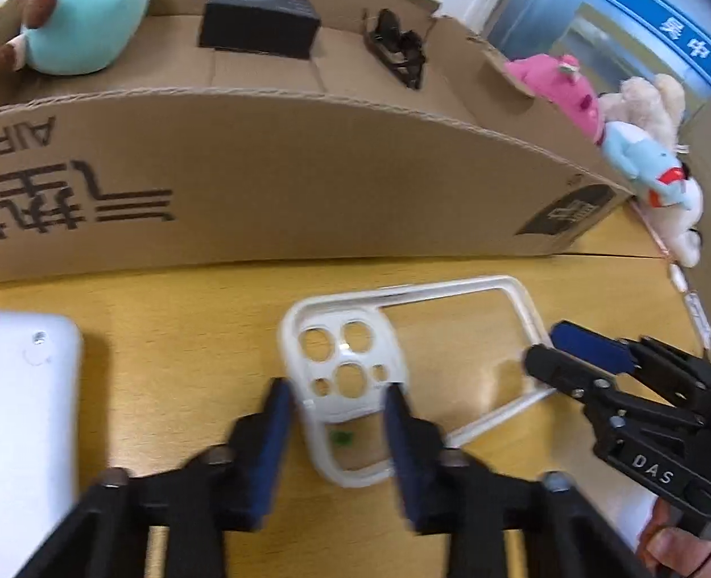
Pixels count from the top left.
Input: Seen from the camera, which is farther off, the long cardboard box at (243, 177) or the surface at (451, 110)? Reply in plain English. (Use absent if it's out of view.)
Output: The surface at (451, 110) lies farther out.
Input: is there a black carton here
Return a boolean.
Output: True
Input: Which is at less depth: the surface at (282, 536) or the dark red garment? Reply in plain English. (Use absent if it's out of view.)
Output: absent
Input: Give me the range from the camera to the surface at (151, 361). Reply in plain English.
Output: Around 112 millimeters.
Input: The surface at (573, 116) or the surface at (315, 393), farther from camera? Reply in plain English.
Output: Probably the surface at (573, 116).
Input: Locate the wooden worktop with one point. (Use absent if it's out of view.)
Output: (232, 302)
